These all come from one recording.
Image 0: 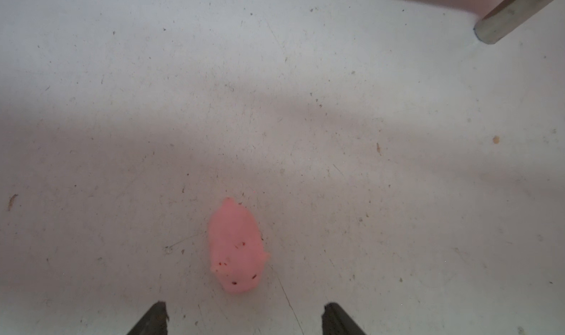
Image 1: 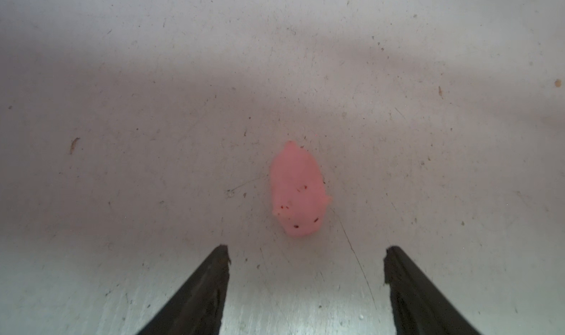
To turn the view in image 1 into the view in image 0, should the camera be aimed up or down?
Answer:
Up
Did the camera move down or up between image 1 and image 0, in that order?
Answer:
Up
